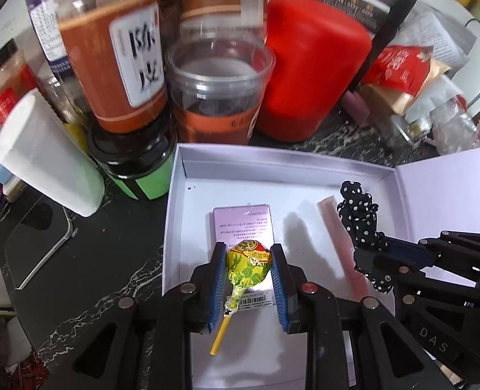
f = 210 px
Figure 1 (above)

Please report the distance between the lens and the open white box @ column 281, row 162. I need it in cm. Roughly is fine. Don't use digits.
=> Seventeen centimetres
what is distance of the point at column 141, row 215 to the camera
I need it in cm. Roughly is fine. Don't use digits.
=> Eighteen centimetres
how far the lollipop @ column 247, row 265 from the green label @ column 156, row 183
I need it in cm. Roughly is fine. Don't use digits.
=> Eleven centimetres
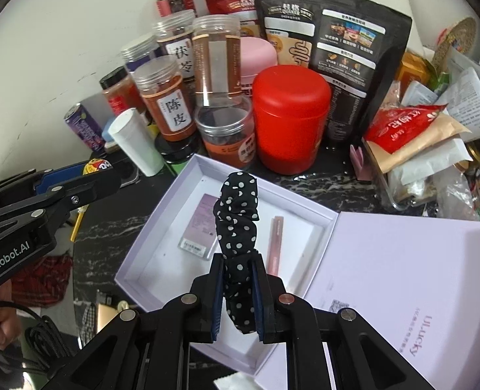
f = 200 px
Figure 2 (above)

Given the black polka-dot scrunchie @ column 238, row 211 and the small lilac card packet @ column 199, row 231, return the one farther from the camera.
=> The small lilac card packet
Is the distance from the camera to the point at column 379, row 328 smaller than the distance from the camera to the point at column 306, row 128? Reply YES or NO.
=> YES
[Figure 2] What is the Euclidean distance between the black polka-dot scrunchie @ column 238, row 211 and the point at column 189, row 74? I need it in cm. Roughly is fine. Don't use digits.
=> Twenty-three centimetres
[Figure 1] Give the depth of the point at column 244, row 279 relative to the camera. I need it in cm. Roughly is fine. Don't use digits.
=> Ten centimetres
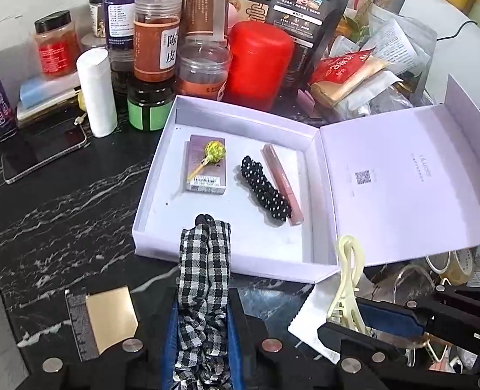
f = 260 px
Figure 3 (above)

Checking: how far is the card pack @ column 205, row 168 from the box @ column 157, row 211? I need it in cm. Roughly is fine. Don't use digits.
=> Eight centimetres
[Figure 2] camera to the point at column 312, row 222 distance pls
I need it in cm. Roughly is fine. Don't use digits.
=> Twenty-eight centimetres
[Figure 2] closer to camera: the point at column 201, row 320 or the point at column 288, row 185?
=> The point at column 201, row 320
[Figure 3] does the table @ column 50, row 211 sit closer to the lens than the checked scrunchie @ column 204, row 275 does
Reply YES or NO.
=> NO
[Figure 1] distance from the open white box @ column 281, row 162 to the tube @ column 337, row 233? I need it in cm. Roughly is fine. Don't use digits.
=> Ten centimetres
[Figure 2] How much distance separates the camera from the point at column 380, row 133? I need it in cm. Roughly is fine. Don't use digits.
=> Twenty-three centimetres
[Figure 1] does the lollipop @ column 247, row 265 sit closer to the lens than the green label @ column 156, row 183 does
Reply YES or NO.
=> YES
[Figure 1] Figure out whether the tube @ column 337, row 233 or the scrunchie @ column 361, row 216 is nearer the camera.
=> The scrunchie
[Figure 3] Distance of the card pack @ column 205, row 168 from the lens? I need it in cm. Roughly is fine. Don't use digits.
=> Thirty-four centimetres
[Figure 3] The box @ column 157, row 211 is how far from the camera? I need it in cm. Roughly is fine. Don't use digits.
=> Thirty centimetres
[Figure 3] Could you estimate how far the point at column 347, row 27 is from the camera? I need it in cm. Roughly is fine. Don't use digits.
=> Fifty-four centimetres
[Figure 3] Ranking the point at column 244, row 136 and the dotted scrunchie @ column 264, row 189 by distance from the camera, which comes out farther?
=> The point at column 244, row 136
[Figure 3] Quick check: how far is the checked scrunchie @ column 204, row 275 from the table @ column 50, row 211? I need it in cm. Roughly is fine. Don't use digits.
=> Twenty-eight centimetres
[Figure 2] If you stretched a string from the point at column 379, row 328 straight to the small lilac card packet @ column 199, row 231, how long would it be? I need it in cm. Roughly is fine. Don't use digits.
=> Twenty-five centimetres
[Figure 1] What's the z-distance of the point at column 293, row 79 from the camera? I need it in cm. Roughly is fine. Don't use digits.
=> Fifteen centimetres
